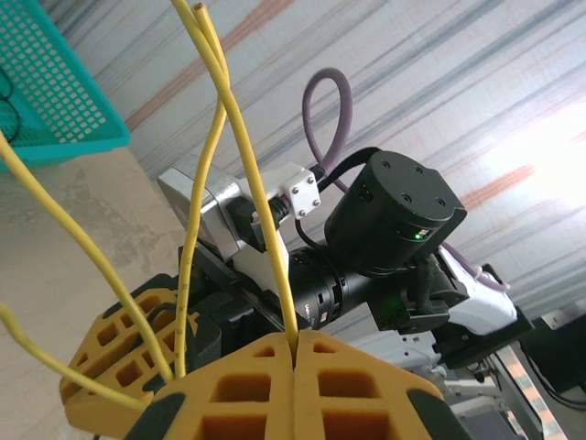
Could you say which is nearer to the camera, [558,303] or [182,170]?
[182,170]

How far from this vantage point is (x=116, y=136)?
532mm

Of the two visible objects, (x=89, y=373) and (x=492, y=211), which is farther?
(x=492, y=211)

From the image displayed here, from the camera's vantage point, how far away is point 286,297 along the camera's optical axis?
9.1cm

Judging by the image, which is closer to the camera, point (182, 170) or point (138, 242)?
point (182, 170)

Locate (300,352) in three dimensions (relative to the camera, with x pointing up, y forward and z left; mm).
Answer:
(-29, 78, -3)

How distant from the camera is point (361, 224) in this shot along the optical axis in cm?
20.6

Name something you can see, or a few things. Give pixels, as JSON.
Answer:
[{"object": "thin yellow cable", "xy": [245, 156]}]

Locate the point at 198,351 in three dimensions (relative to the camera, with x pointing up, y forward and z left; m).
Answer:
(-0.060, 0.159, 0.041)

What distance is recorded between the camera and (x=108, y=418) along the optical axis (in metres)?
0.15

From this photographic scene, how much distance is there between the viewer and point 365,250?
21.2 centimetres

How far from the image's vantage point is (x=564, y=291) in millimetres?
739

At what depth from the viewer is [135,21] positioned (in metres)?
0.71

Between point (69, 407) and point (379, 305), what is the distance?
0.666 feet

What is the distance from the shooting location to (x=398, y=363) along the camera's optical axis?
0.47 m

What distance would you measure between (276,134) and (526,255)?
573mm

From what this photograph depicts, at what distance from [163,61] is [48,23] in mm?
233

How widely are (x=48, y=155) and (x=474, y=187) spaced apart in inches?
27.88
